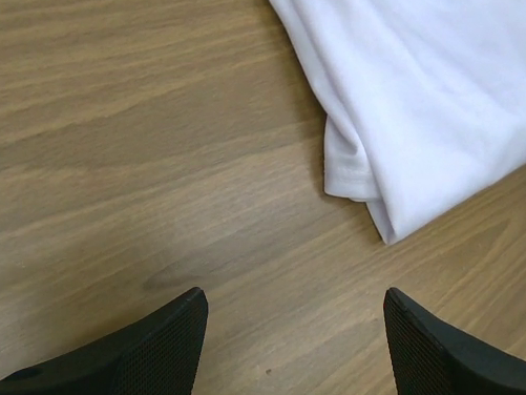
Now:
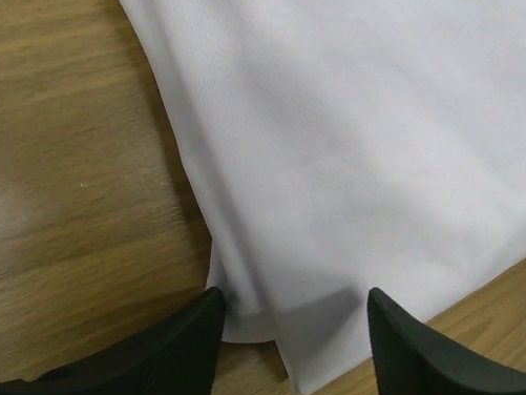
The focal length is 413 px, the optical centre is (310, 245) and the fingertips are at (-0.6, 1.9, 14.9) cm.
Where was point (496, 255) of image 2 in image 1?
[501, 151]
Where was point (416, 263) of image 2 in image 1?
[453, 150]
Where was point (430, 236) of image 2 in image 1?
[458, 135]
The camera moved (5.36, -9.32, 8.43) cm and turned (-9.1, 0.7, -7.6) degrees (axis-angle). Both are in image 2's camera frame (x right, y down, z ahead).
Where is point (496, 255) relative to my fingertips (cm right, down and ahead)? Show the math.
In image 1: (501, 151)
Lens distortion: small
Without the rotation = (501, 151) rotated by (9.1, -0.7, 7.6) degrees = (519, 107)
Disparity in y = 107 − 255 = -148 px
Pixels from centre = 107 − 245 = -138 px
Depth = (focal length × move down − pixels from centre × move ahead) ÷ disparity = (413 × (-9.32) − (-138) × 8.43) ÷ (-148) = (-3849.16 − (-1163.34)) ÷ (-148) = -2685.82 ÷ (-148) = 18.1 cm
Right of the camera = (x − centre x) × depth ÷ focal length = (496 − 310) × 18.1 ÷ 413 = 8.2 cm
Down from the camera = (y − centre y) × depth ÷ focal length = (255 − 245) × 18.1 ÷ 413 = 0.4 cm
From the fingertips = (right, down, depth) − fingertips = (8.2, 0.4, 18.1) − (-0.6, 1.9, 14.9) = (8.8, -1.5, 3.2) cm
Is that point where the fingertips would close? no
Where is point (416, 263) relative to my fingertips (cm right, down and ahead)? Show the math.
In image 1: (453, 150)
Lens distortion: small
Without the rotation = (453, 150) rotated by (9.1, -0.7, 7.6) degrees = (470, 99)
Disparity in y = 99 − 263 = -164 px
Pixels from centre = 99 − 245 = -146 px
Depth = (focal length × move down − pixels from centre × move ahead) ÷ disparity = (413 × (-9.32) − (-146) × 8.43) ÷ (-164) = (-3849.16 − (-1230.78)) ÷ (-164) = -2618.38 ÷ (-164) = 16.0 cm
Right of the camera = (x − centre x) × depth ÷ focal length = (416 − 310) × 16.0 ÷ 413 = 4.1 cm
Down from the camera = (y − centre y) × depth ÷ focal length = (263 − 245) × 16.0 ÷ 413 = 0.7 cm
From the fingertips = (right, down, depth) − fingertips = (4.1, 0.7, 16.0) − (-0.6, 1.9, 14.9) = (4.7, -1.2, 1.1) cm
Is that point where the fingertips would close? no
